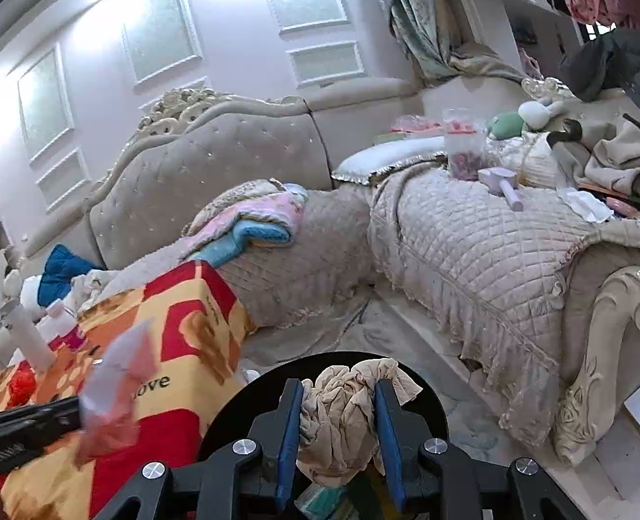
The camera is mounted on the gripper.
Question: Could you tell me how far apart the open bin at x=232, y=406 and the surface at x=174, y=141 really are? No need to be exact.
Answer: 175 cm

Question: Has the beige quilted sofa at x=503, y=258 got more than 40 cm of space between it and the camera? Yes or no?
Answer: Yes

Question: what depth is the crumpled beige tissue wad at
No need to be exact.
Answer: 10 cm

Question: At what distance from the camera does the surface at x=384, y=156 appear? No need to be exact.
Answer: 139 cm

